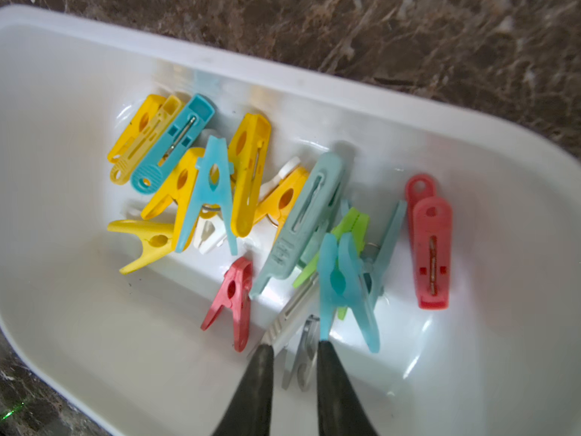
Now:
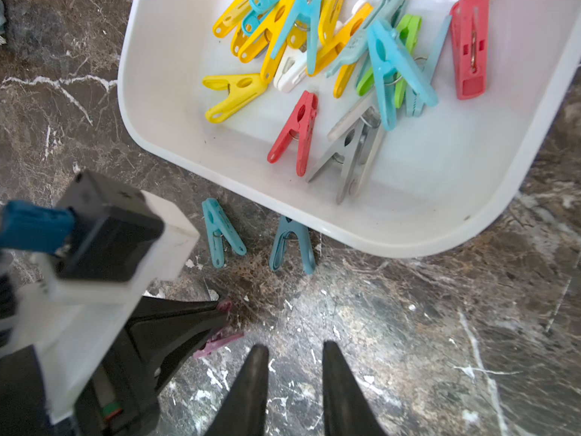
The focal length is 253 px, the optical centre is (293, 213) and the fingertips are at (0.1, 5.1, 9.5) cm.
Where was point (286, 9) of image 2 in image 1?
[189, 176]
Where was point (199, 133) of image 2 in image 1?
[116, 278]
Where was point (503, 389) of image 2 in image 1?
out of view
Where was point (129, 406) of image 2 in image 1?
out of view
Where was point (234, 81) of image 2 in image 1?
[145, 237]
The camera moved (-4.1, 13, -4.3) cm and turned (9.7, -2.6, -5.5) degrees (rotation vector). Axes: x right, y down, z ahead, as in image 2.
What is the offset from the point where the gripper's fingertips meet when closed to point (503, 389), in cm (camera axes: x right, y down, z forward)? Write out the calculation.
Same point in image 1: out of view, so can't triangulate
Depth: about 15.2 cm
Right of the camera: about 12.7 cm
Down from the camera: about 9.9 cm
From the fingertips = (right, down, depth) - fingertips = (12.7, 9.9, 15.2) - (0.1, 5.1, 9.5) = (12.6, 4.8, 5.7) cm
Would closing now pinch that exact spot? no
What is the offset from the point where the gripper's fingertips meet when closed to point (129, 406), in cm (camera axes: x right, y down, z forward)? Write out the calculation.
Same point in image 1: out of view, so can't triangulate
Depth: about 11.6 cm
Right of the camera: about -7.5 cm
Down from the camera: about 8.3 cm
From the fingertips = (right, down, depth) - fingertips = (-7.5, 8.3, 11.6) - (0.1, 5.1, 9.5) = (-7.6, 3.2, 2.1) cm
Would closing now pinch that exact spot? no
